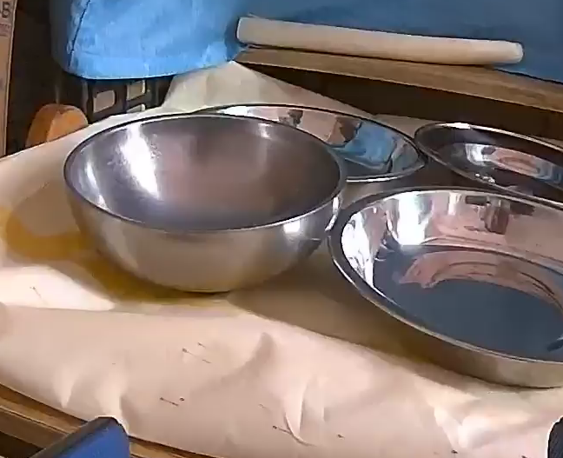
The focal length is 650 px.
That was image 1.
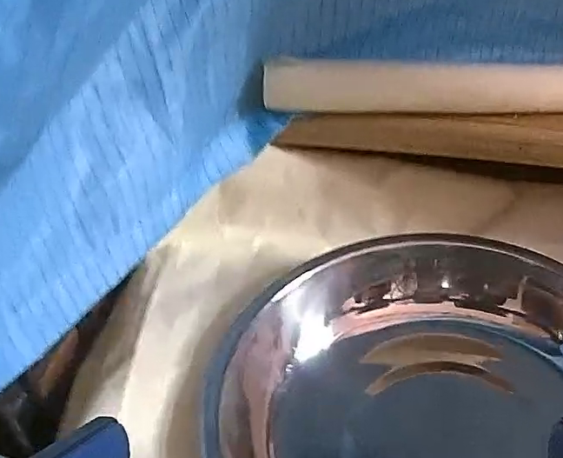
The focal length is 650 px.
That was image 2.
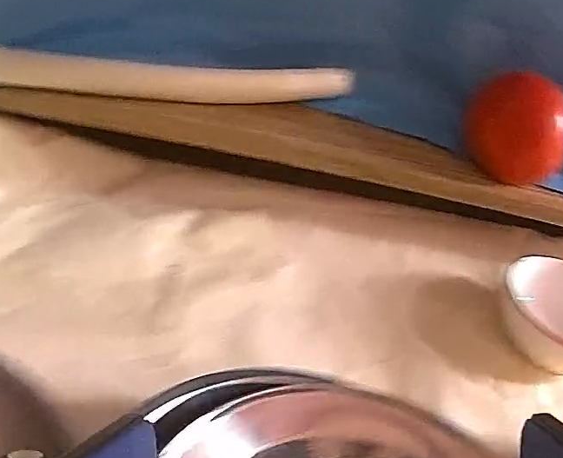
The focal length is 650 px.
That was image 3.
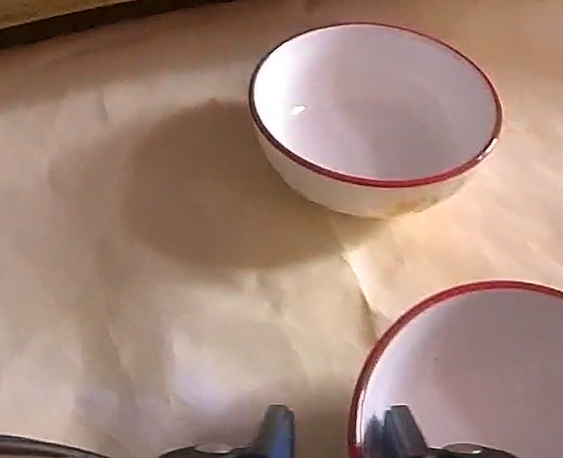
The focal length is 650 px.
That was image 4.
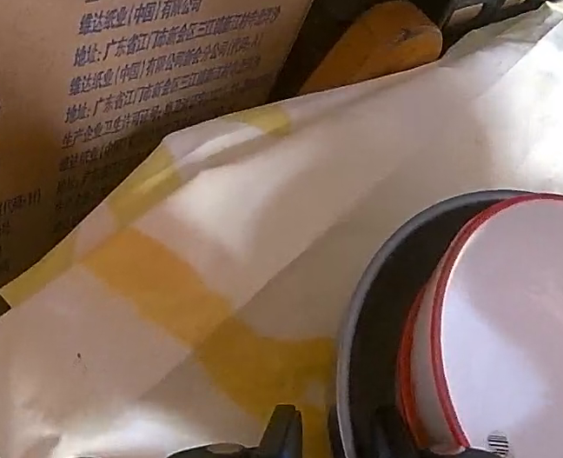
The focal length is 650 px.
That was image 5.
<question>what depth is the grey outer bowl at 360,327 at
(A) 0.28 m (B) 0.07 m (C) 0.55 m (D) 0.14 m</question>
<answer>(D) 0.14 m</answer>
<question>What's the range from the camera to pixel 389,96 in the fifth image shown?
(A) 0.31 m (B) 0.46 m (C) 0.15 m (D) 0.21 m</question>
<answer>(D) 0.21 m</answer>
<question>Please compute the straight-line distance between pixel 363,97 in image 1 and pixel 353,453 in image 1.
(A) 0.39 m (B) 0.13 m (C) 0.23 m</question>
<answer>(A) 0.39 m</answer>
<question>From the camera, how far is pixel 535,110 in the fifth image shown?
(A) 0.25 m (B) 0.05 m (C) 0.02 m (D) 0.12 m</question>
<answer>(A) 0.25 m</answer>
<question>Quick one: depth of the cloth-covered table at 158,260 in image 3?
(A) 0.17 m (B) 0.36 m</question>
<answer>(B) 0.36 m</answer>
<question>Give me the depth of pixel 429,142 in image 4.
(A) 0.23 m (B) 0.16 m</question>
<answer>(A) 0.23 m</answer>
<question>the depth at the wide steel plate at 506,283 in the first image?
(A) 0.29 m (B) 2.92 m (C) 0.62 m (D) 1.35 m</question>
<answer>(A) 0.29 m</answer>
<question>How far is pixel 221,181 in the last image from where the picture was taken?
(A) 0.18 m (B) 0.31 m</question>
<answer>(A) 0.18 m</answer>
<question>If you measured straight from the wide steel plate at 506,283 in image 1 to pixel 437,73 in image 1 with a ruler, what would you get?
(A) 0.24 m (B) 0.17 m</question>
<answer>(A) 0.24 m</answer>
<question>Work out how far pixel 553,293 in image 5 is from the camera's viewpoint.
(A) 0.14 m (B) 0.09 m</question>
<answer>(A) 0.14 m</answer>
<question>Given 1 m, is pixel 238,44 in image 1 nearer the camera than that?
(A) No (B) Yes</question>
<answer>(B) Yes</answer>
